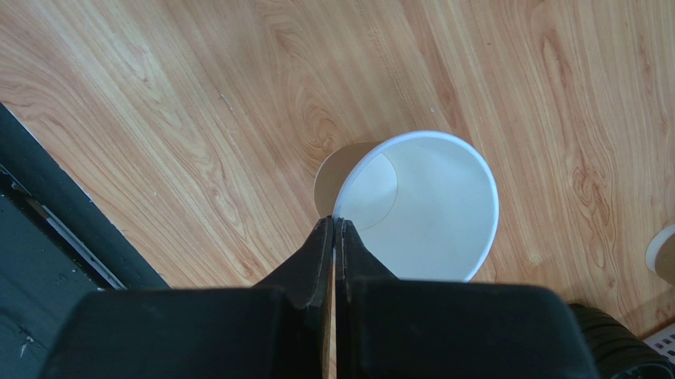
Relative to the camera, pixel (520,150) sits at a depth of 296 millimeters.
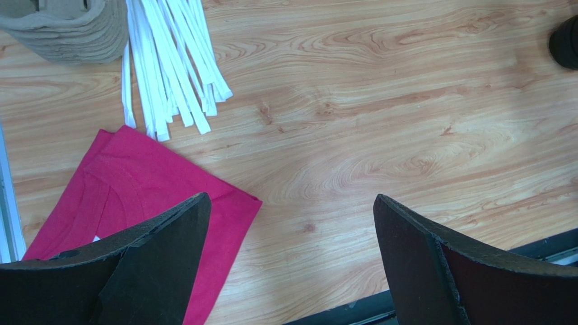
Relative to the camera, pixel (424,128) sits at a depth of 451 millimeters.
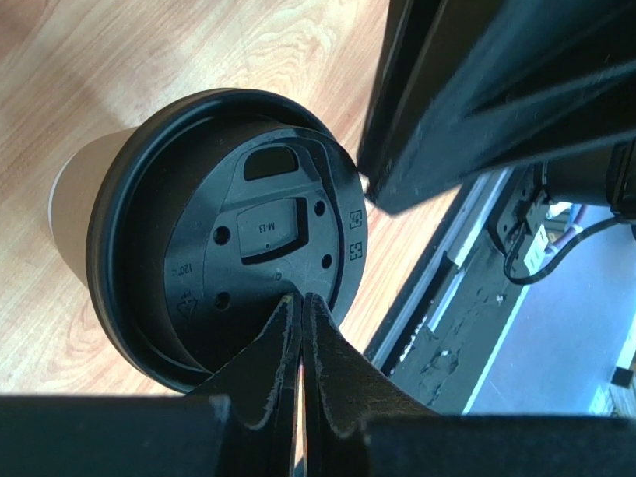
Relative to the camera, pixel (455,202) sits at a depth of 397 millimeters.
